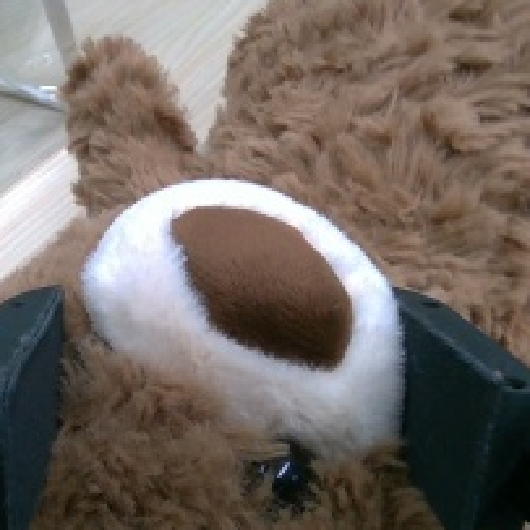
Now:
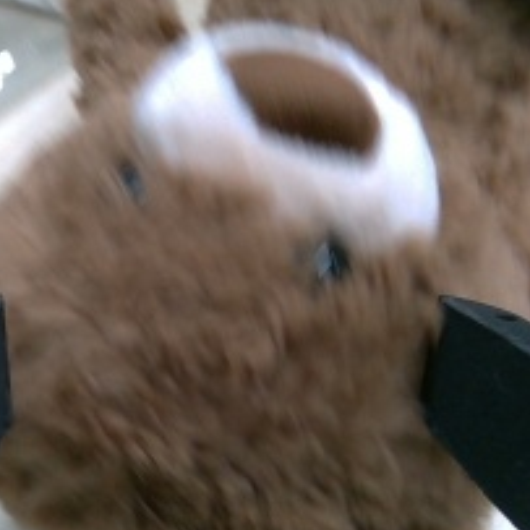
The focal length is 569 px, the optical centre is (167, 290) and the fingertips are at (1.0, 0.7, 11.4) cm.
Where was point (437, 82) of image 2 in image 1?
[441, 206]
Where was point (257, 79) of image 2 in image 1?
[210, 257]
